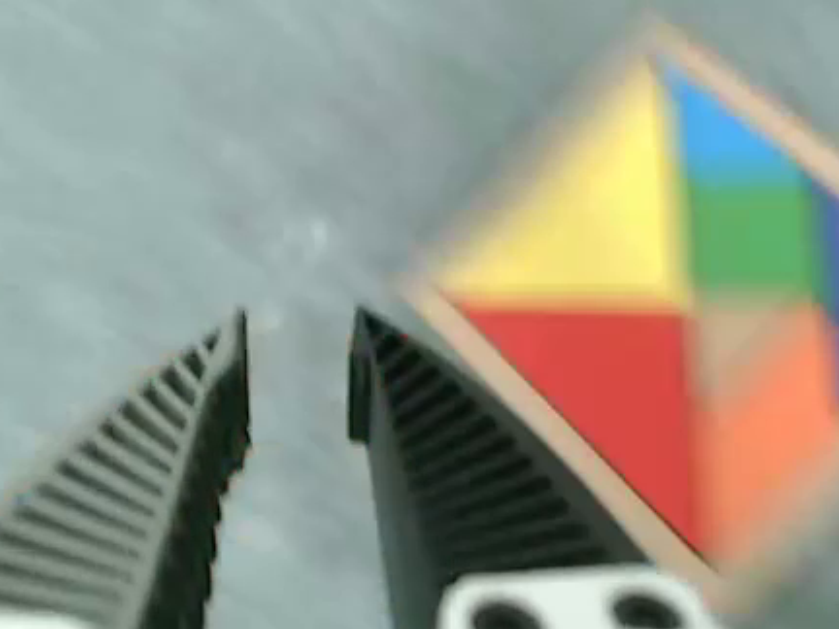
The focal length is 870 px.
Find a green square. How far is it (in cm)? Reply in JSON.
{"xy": [754, 230], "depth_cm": 24.7}
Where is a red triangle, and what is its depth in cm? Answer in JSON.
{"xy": [606, 369], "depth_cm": 25.1}
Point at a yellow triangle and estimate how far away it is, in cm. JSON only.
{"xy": [589, 237], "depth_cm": 25.9}
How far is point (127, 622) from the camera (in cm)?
7.6
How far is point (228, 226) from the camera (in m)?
0.30
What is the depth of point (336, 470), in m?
0.28
